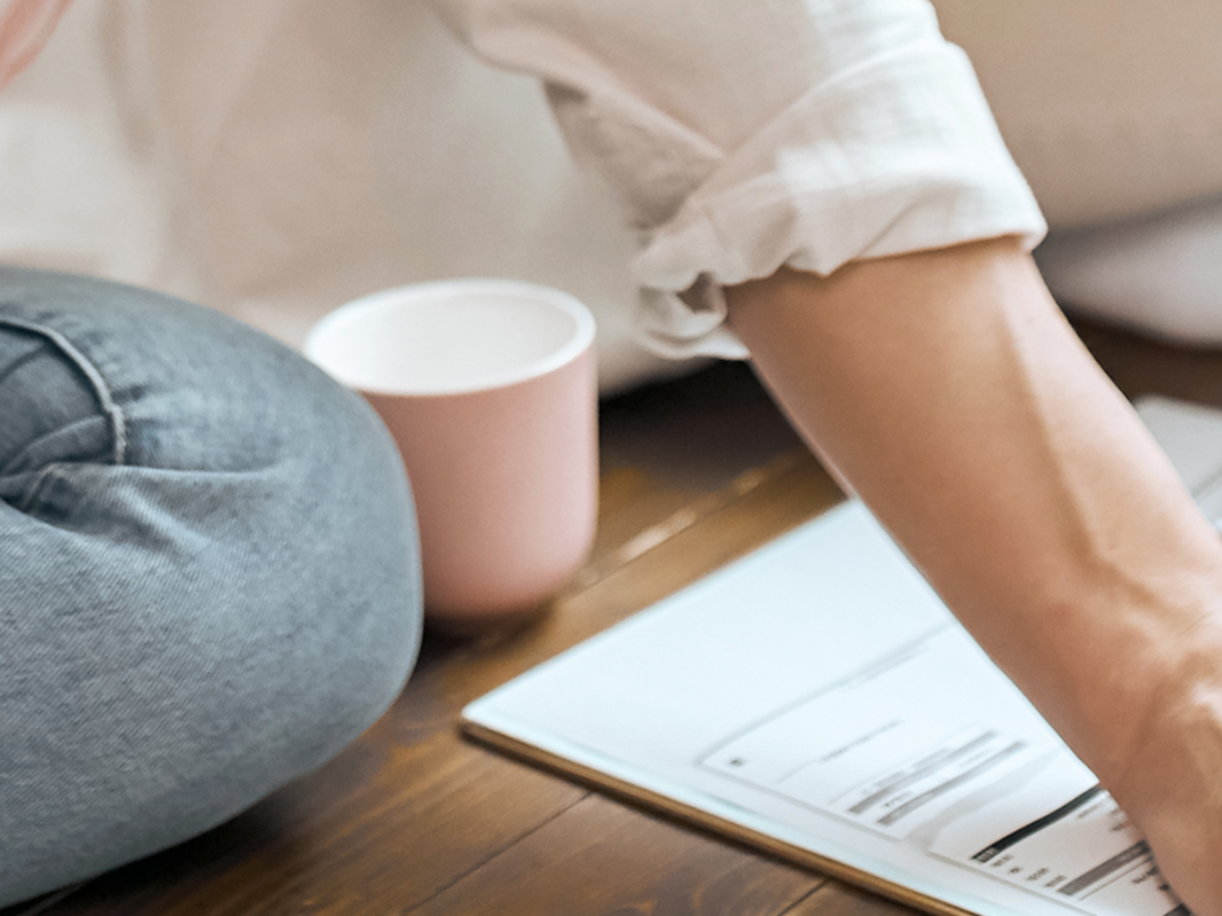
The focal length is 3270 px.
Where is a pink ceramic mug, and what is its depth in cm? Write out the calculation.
Position in the image: (478, 432)
Endpoints: (441, 281), (529, 616)
Apparent size = √((529 − 441)² + (616 − 281)²) = 346 px
Real size ≈ 10.2 cm
Distance = focal length × real size ÷ apparent size = 3270 × 10.2 ÷ 346 = 96.4 cm
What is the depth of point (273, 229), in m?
1.12
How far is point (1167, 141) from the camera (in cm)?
110.2
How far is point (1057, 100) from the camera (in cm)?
109.0
